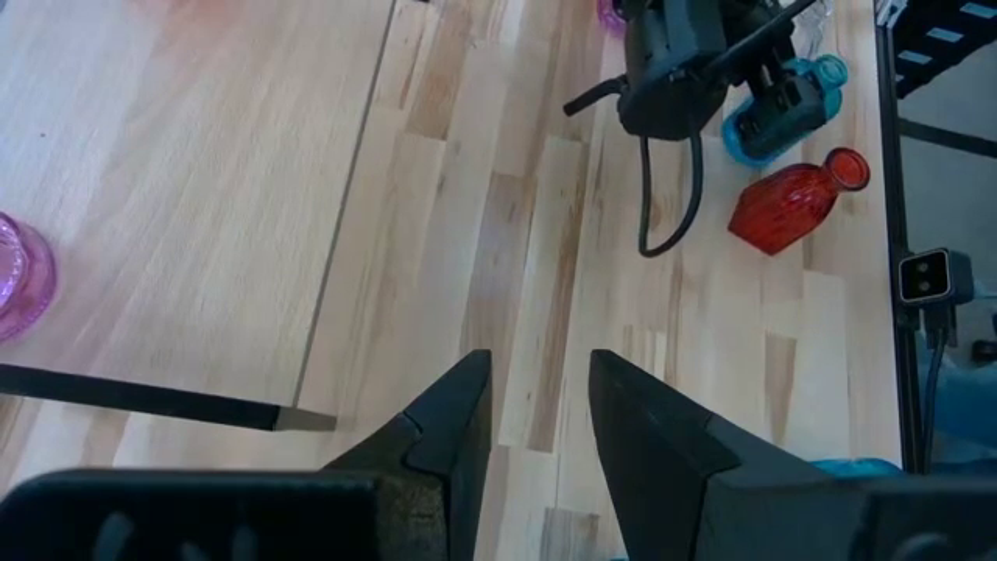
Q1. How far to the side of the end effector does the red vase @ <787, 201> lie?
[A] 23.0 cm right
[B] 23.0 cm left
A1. [A] 23.0 cm right

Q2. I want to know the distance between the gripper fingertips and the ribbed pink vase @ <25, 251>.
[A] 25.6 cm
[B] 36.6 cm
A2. [A] 25.6 cm

